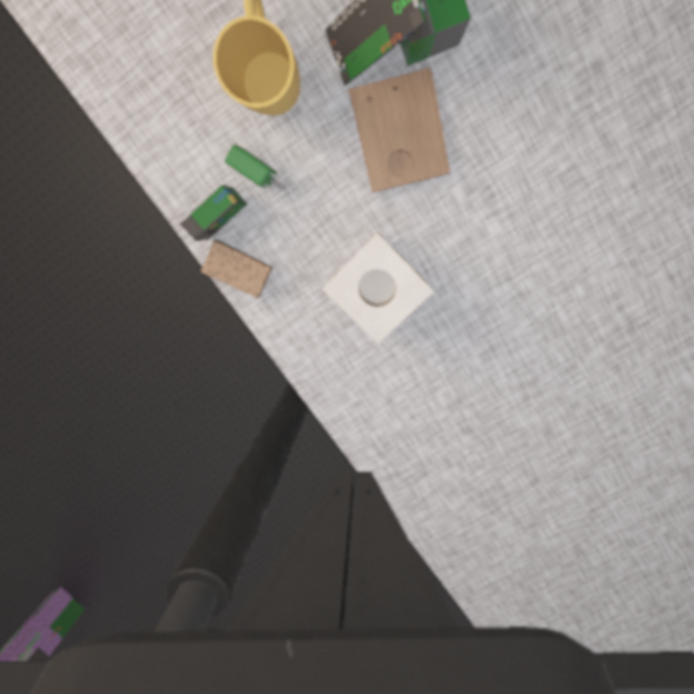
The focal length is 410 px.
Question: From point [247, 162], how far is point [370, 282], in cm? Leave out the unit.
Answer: 17

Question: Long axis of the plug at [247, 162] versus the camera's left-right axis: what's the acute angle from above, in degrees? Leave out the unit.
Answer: 33

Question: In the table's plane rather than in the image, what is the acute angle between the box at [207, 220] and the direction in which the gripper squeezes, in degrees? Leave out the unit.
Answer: 38

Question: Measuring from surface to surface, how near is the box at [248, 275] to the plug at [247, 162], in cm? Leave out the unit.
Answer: 7

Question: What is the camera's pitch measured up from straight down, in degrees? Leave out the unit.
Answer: 18

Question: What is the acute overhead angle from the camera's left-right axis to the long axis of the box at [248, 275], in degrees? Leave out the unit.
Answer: 26

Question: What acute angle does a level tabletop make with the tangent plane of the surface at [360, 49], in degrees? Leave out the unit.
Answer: 42

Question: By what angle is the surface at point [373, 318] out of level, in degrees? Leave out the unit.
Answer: 0

